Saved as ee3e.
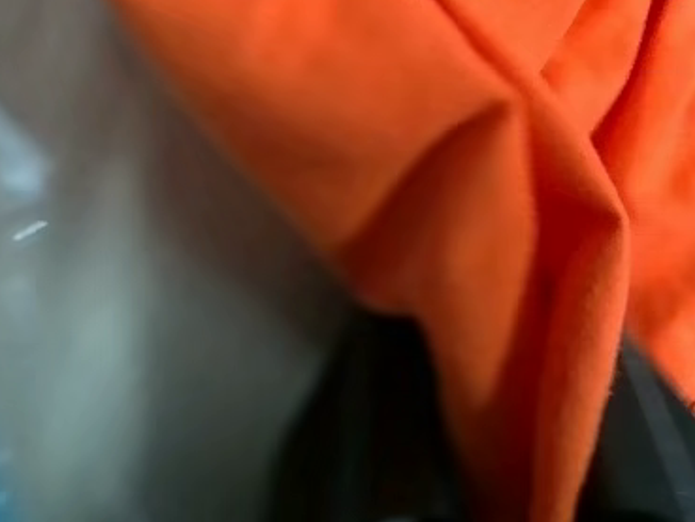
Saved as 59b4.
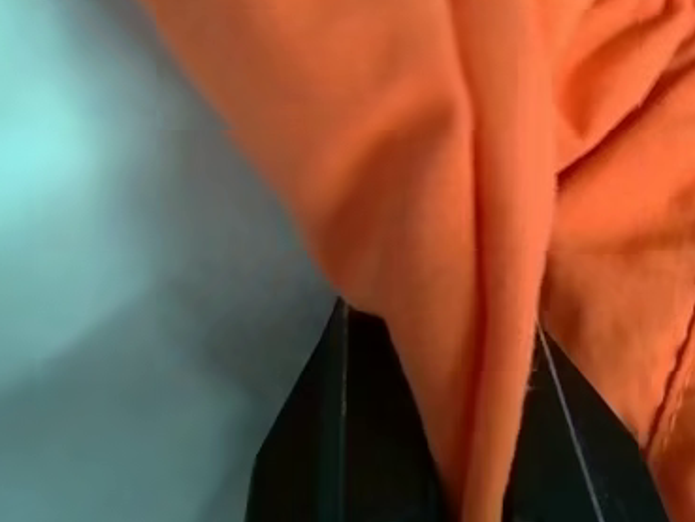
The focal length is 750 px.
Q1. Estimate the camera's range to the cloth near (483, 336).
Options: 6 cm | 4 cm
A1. 6 cm

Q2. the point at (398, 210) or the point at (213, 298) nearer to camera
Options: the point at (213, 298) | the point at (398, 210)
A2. the point at (398, 210)

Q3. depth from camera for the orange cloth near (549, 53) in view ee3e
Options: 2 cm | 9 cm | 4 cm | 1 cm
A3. 9 cm

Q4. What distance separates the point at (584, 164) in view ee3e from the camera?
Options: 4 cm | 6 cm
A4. 6 cm

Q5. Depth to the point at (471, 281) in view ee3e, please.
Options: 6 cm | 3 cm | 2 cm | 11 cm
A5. 6 cm

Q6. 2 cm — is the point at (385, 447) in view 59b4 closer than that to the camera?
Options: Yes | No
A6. No

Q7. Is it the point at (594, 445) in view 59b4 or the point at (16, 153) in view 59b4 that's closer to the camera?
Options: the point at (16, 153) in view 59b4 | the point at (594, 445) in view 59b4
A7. the point at (594, 445) in view 59b4

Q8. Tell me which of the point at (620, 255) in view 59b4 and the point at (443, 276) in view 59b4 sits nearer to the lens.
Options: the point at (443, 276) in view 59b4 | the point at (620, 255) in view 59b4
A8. the point at (443, 276) in view 59b4

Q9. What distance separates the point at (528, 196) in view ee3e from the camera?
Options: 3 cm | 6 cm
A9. 6 cm

